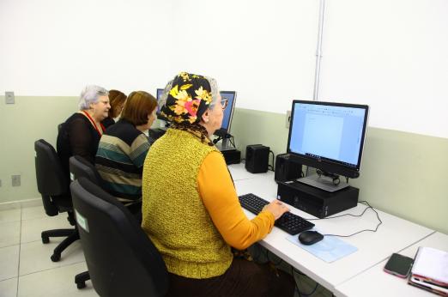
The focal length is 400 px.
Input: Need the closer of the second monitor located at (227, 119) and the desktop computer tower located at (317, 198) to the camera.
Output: The desktop computer tower
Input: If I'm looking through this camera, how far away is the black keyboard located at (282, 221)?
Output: 177 centimeters
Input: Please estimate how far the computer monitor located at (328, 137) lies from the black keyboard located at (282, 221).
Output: 48 centimeters
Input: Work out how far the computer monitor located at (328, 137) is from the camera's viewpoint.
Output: 196 centimeters
